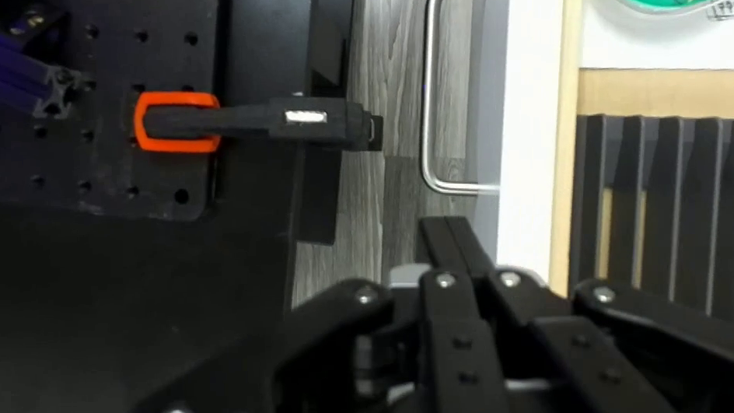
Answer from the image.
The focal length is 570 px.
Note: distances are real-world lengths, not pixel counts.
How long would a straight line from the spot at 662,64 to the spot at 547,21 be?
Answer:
120 millimeters
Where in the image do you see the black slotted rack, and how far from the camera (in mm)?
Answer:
700,207, 304 millimeters
